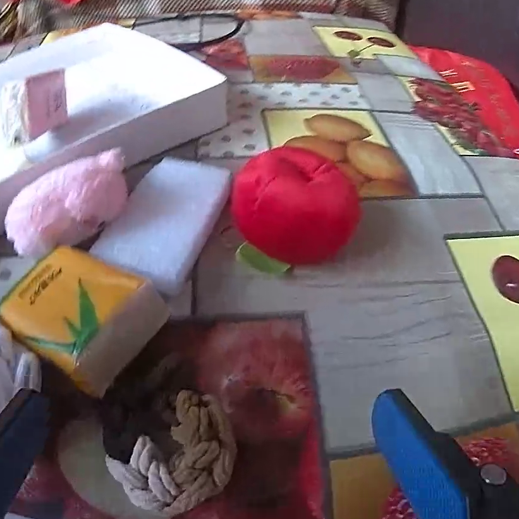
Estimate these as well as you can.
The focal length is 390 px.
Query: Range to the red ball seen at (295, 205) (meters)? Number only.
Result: 0.178
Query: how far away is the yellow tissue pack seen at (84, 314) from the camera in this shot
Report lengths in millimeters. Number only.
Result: 151
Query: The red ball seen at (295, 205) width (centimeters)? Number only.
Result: 6.5
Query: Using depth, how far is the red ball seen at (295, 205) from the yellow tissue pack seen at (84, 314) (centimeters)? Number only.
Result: 10.6
